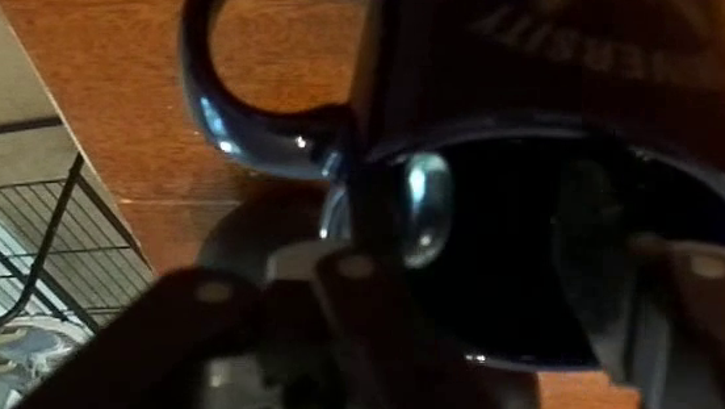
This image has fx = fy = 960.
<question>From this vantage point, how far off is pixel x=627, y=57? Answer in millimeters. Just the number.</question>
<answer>166</answer>
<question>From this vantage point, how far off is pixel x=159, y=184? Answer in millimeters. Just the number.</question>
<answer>348</answer>
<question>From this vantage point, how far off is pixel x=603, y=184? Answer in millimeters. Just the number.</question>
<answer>156</answer>
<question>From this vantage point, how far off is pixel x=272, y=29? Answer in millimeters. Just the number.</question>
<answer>277</answer>
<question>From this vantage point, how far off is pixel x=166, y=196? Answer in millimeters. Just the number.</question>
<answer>354</answer>
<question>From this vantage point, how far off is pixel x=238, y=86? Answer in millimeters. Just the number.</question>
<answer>299</answer>
